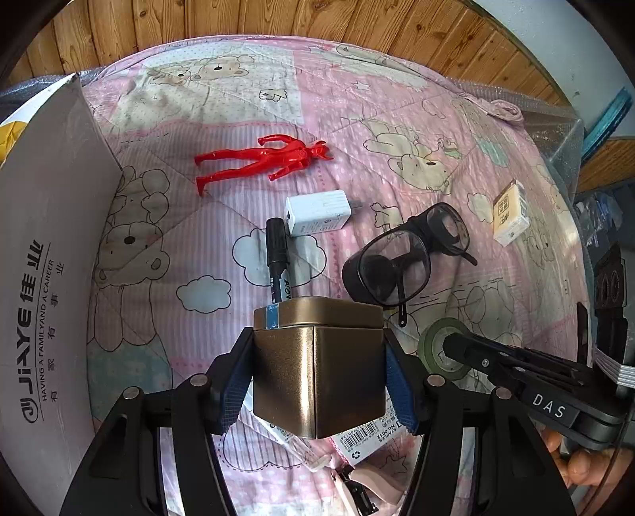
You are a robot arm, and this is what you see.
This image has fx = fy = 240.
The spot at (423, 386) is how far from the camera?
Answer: 2.9 inches, roughly.
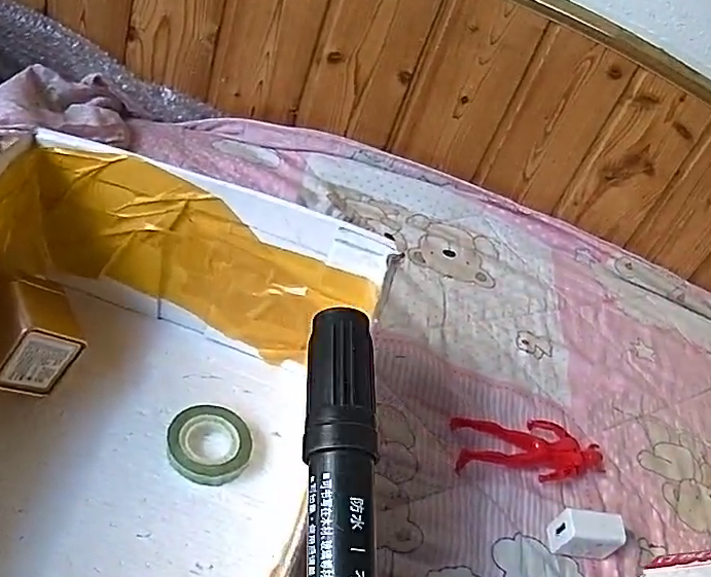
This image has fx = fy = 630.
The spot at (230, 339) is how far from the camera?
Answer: 15.9 inches, roughly.
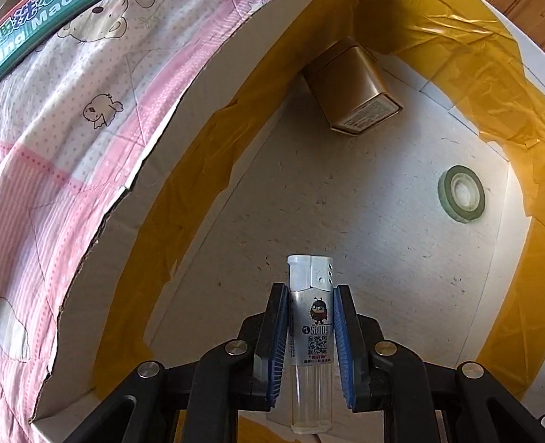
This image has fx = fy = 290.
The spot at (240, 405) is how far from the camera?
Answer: 2.7 inches, roughly.
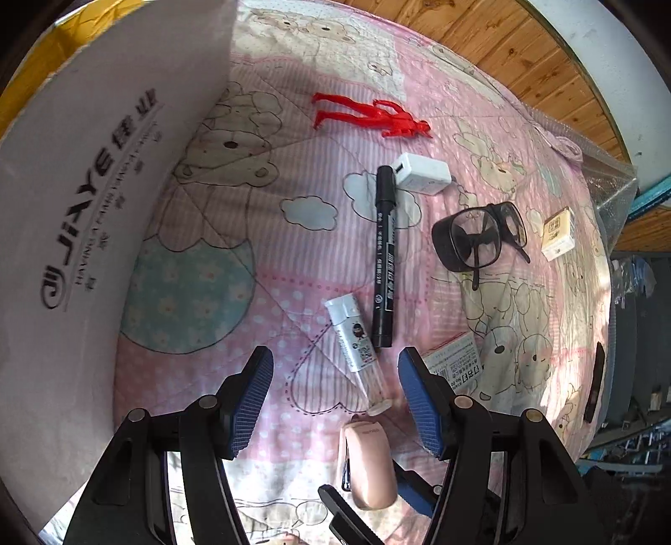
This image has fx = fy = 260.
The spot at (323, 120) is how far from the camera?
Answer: 7.4 inches, roughly.
